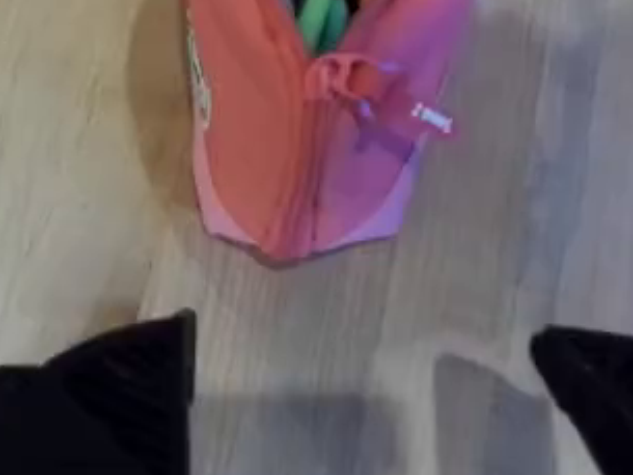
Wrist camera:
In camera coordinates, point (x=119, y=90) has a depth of 0.305 meters.
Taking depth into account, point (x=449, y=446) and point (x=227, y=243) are 0.113 meters apart.
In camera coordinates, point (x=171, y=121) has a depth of 0.305 meters.
